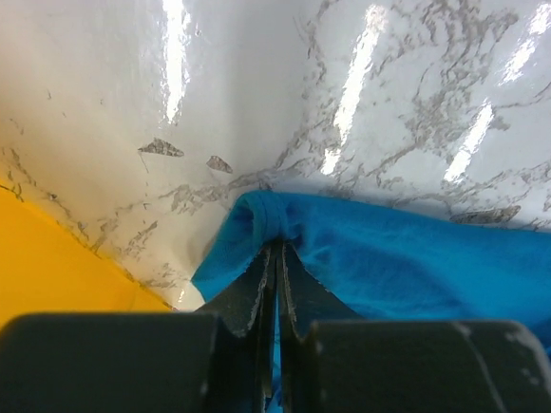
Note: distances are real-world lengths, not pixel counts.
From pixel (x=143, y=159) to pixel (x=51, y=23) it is 0.05 m.
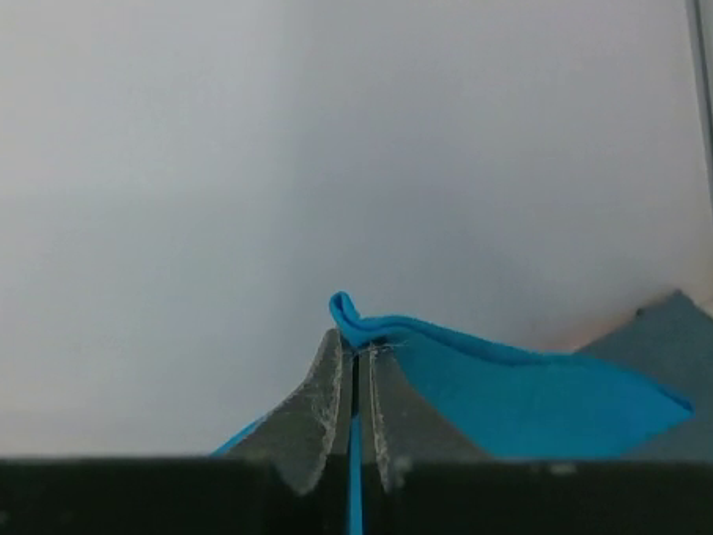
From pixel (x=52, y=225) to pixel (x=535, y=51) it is 0.40 m.
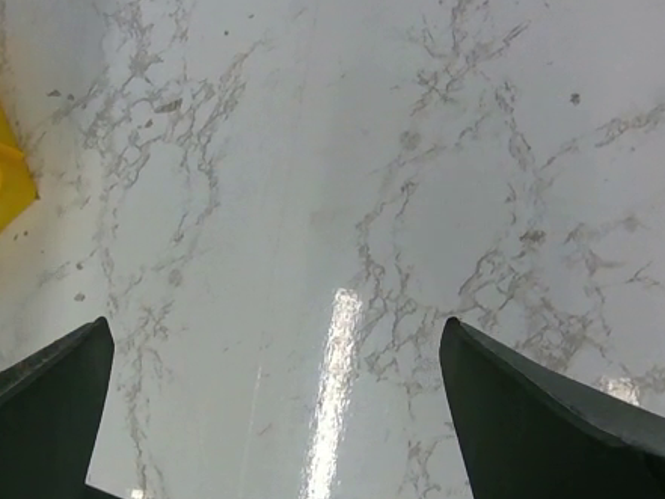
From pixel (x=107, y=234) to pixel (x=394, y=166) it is 0.23 m.
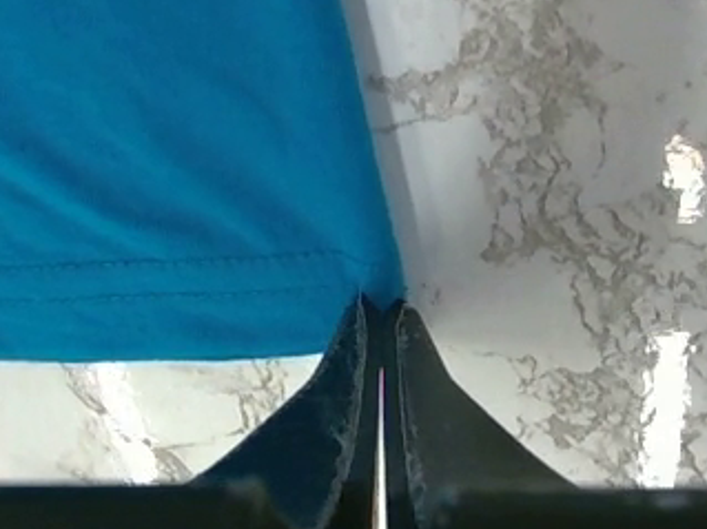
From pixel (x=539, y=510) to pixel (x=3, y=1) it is 0.13 m.
